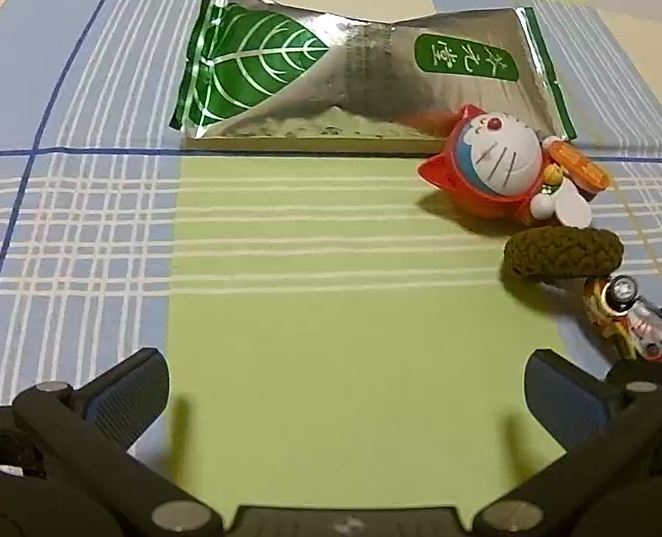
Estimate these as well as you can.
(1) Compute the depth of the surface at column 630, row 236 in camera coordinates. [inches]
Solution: roughly 9.5 in
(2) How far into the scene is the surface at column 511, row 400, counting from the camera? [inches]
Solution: roughly 7.4 in
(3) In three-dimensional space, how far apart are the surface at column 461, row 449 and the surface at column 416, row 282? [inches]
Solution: roughly 2.7 in
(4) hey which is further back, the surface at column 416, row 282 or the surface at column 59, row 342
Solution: the surface at column 416, row 282
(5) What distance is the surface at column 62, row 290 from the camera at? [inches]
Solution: roughly 7.6 in
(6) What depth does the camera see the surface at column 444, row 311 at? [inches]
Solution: roughly 8.2 in
